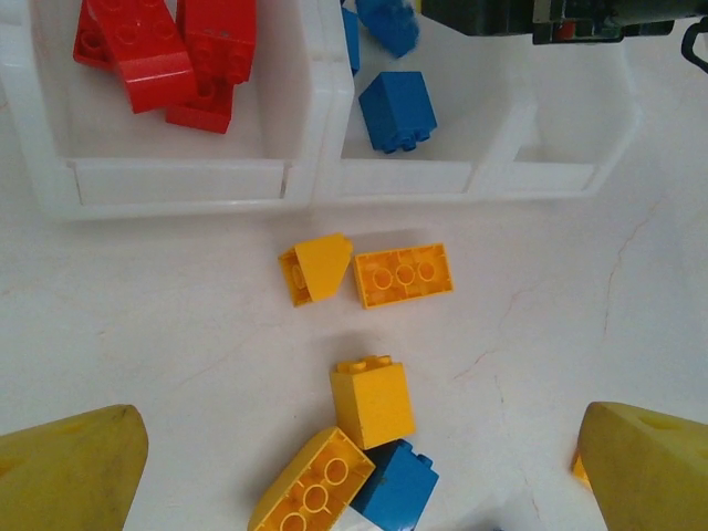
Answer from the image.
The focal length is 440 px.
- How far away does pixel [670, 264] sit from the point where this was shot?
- 42.3 cm
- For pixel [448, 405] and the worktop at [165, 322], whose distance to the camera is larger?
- pixel [448, 405]
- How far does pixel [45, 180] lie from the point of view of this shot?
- 17.1 cm
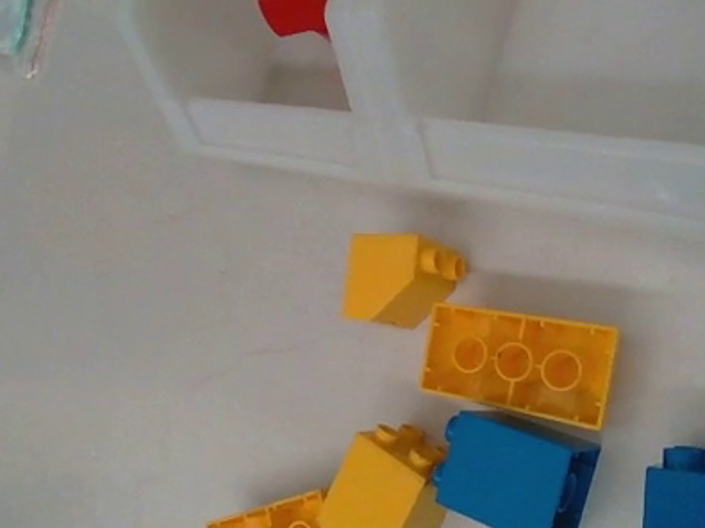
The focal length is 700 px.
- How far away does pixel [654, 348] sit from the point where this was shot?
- 22.3 cm
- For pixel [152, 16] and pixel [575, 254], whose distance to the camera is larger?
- pixel [152, 16]
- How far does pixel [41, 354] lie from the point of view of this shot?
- 41.8 cm
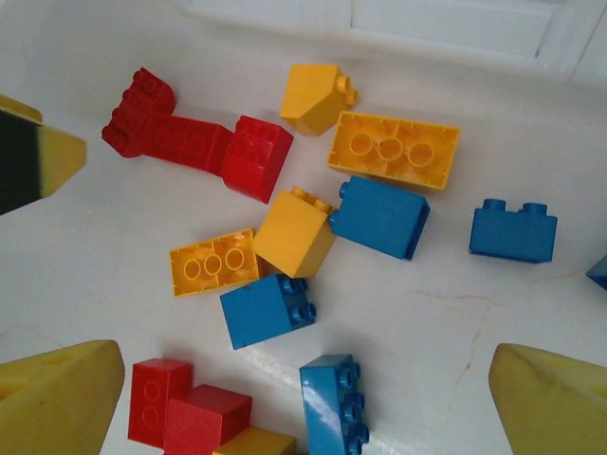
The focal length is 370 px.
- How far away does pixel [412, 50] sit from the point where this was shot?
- 18.6 cm
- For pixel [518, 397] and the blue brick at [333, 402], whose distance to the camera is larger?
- the blue brick at [333, 402]
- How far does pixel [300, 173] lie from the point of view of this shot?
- 23.7 cm
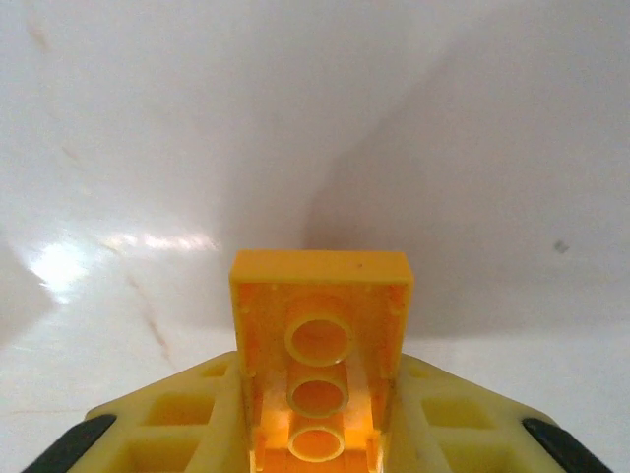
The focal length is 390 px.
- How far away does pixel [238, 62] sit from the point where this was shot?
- 7.7 cm
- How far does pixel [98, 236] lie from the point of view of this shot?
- 9.5 cm
